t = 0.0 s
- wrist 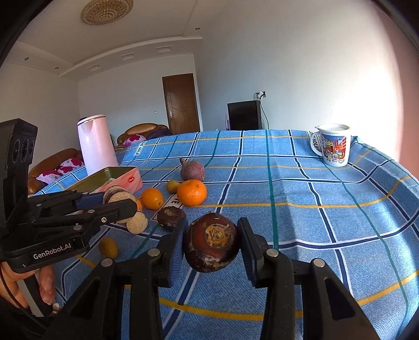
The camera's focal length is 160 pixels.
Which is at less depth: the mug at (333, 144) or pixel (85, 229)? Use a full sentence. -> Measured from the camera, the closer of the mug at (333, 144) and pixel (85, 229) is pixel (85, 229).
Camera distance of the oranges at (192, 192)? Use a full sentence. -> In camera coordinates, the oranges at (192, 192) have a depth of 238 mm.
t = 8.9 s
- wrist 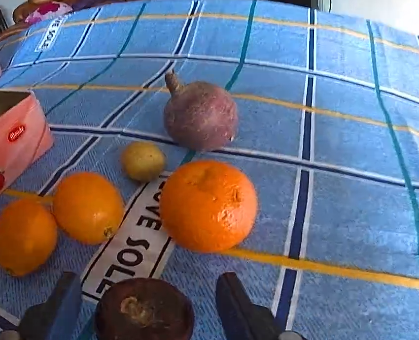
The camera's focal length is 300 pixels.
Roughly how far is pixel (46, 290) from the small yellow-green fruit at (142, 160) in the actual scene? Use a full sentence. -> Taking depth into account, pixel (46, 290) and the small yellow-green fruit at (142, 160) are 90 mm apart.
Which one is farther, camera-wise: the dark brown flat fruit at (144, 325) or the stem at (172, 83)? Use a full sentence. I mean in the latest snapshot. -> Given the dark brown flat fruit at (144, 325) and the stem at (172, 83), the farther one from the lens is the stem.
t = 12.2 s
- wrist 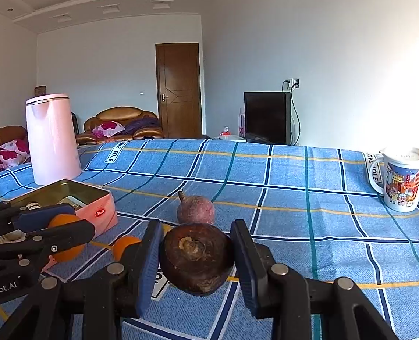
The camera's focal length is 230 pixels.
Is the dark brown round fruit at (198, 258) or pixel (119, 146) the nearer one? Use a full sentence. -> Measured from the camera, the closer of the dark brown round fruit at (198, 258) and pixel (119, 146) is the dark brown round fruit at (198, 258).
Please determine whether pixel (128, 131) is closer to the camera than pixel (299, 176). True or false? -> false
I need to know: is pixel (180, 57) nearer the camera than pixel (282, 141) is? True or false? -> false
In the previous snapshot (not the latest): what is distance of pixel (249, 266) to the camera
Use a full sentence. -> The range from the camera to pixel (249, 266) is 139 mm.
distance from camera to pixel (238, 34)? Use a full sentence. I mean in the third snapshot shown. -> The depth of pixel (238, 34) is 2495 mm.
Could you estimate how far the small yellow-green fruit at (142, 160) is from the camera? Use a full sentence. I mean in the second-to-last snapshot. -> The estimated depth of the small yellow-green fruit at (142, 160) from the camera is 174 mm.
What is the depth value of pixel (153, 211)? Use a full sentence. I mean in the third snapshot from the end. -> The depth at pixel (153, 211) is 245 mm.
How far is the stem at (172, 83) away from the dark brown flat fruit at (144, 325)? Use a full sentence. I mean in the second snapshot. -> The segment joining the stem at (172, 83) and the dark brown flat fruit at (144, 325) has a length of 138 mm.
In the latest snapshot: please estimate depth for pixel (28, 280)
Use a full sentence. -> The z-distance from the camera to pixel (28, 280) is 76 mm.
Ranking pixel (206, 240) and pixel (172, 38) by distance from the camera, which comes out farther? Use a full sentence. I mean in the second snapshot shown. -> Of the pair pixel (206, 240) and pixel (172, 38), the one farther out is pixel (172, 38).
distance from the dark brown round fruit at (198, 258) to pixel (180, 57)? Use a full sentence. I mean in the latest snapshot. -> A straight line from the dark brown round fruit at (198, 258) to pixel (180, 57) would be 4693 mm long.
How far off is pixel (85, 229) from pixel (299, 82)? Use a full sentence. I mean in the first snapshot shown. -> Between pixel (299, 82) and pixel (85, 229), the distance is 1529 mm.
